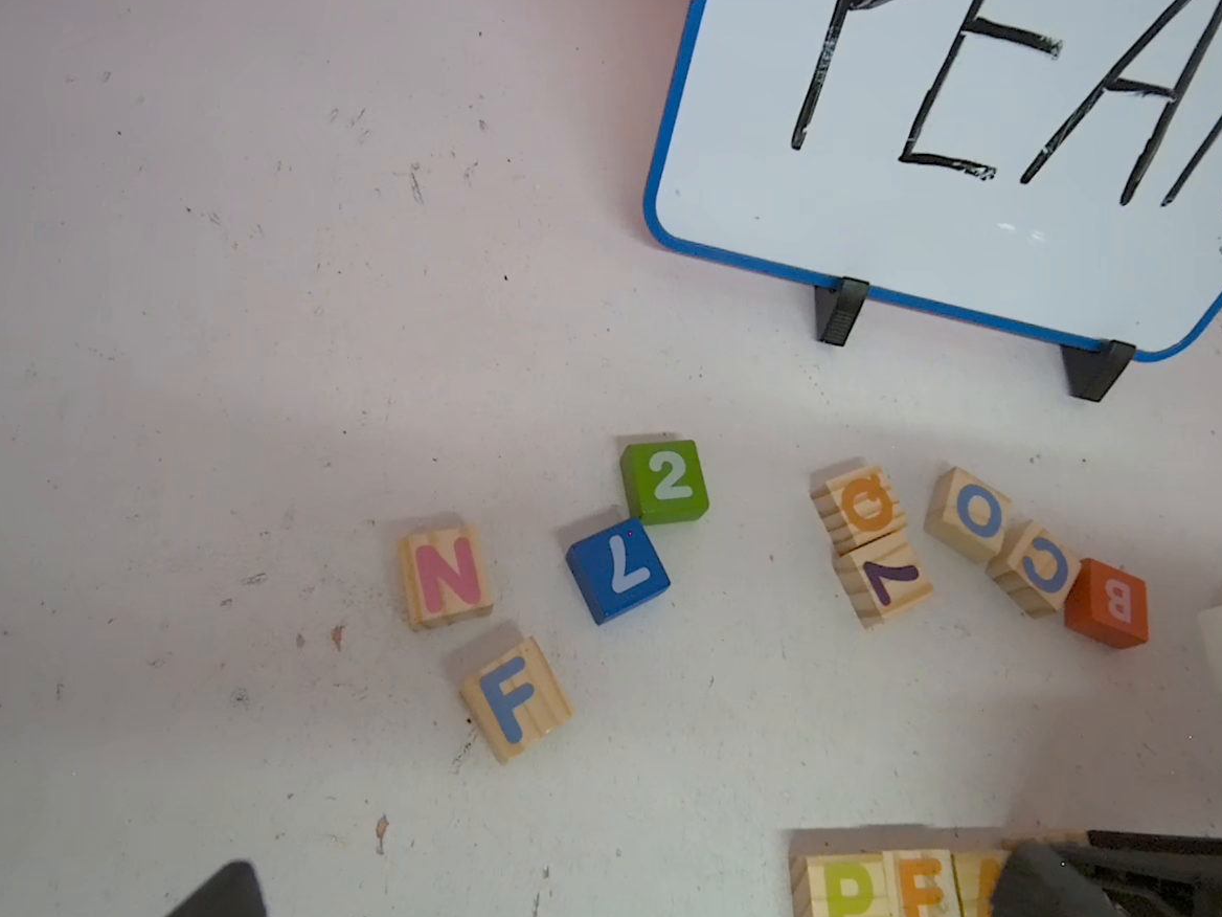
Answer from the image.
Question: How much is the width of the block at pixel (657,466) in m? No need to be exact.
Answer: My estimate is 0.03 meters.

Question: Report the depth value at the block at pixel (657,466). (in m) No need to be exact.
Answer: The camera is 0.29 meters from the block at pixel (657,466).

